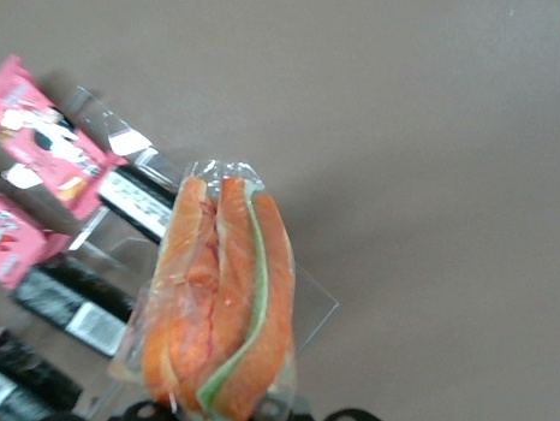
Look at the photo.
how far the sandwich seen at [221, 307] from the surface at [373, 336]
35.7cm
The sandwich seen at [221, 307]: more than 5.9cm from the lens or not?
yes
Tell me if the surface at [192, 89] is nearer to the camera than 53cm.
yes
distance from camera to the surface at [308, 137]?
42.9cm
